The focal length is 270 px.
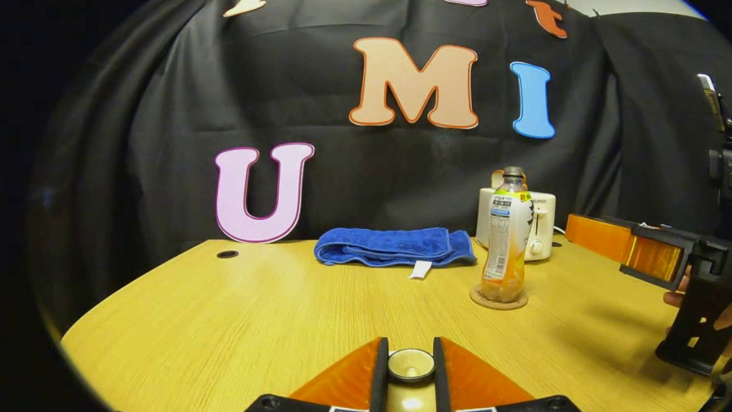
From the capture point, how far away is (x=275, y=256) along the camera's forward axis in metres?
0.55

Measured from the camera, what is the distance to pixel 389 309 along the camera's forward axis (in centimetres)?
30.4

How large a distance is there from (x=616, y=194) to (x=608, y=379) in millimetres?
763

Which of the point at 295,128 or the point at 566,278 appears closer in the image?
the point at 566,278

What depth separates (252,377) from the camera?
168 millimetres

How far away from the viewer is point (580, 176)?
58.6cm

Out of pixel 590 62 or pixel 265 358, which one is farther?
pixel 590 62

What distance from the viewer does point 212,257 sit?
52.5 cm

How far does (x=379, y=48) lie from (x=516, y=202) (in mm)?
605

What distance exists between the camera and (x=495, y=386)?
69 mm

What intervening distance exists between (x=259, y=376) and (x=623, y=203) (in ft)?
3.24

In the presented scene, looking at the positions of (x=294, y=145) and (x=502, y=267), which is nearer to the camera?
(x=502, y=267)

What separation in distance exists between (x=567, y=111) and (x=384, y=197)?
0.64 meters

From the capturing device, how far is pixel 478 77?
623 mm

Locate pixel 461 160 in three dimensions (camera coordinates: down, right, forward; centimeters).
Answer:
(-14.2, 24.8, 65.8)

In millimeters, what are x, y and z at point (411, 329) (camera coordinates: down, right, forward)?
(152, 46, 254)

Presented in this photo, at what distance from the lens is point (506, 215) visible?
27.5 cm
